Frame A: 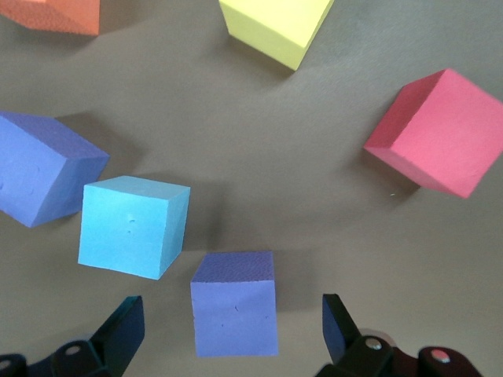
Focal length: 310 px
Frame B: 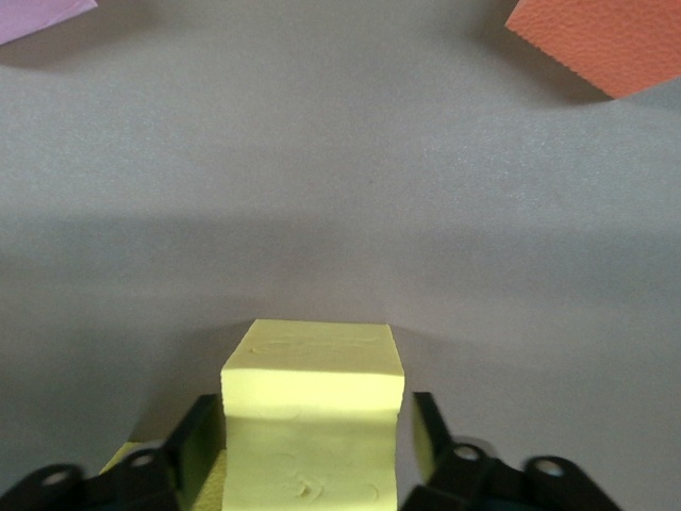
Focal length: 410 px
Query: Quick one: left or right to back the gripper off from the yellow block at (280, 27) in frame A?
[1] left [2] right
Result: [1]
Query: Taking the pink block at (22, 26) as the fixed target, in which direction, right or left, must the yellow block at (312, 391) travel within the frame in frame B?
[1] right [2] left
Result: [2]
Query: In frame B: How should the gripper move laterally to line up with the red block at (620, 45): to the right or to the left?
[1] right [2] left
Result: [1]
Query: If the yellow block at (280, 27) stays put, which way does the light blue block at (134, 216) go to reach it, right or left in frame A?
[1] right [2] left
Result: [1]
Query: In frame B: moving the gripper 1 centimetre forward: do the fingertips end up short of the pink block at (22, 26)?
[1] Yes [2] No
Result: [1]
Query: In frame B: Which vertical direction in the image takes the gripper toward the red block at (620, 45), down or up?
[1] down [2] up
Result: [2]
